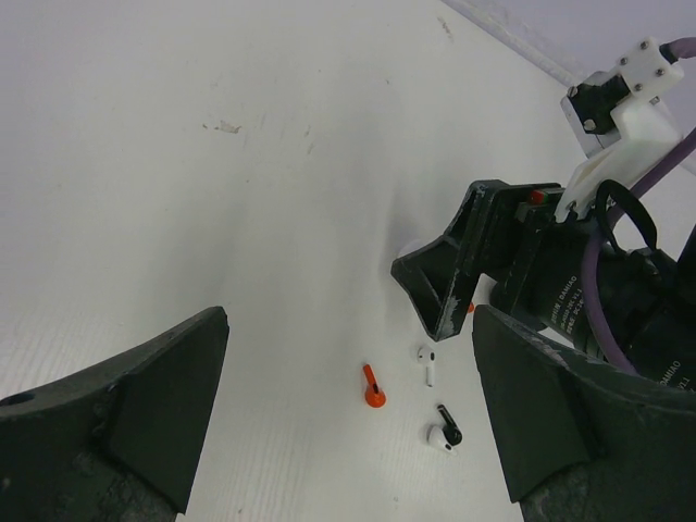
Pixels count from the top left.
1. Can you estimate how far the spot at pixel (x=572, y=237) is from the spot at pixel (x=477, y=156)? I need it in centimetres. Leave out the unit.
24.4
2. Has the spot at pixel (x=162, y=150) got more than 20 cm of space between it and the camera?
Yes.
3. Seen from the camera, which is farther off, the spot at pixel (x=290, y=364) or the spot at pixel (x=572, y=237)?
spot at pixel (x=290, y=364)
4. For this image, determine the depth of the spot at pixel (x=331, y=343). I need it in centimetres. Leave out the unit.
32.1
